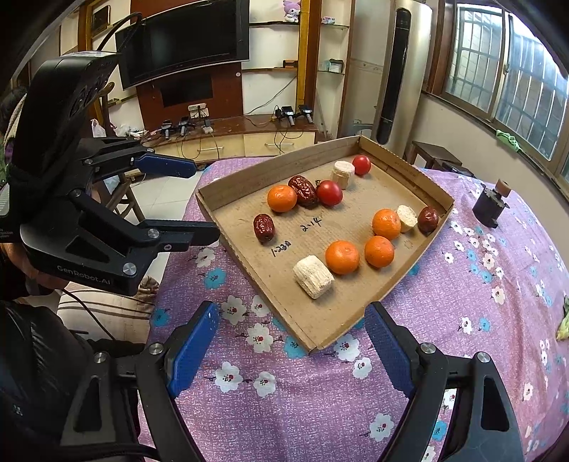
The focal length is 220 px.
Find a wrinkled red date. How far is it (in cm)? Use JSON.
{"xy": [263, 225], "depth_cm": 21.9}
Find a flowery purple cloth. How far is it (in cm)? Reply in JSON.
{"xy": [235, 420], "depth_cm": 12.3}
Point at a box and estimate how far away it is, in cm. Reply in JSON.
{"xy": [234, 199], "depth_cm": 26.5}
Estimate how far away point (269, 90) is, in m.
1.646
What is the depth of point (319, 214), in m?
0.259
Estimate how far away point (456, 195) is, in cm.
33.1
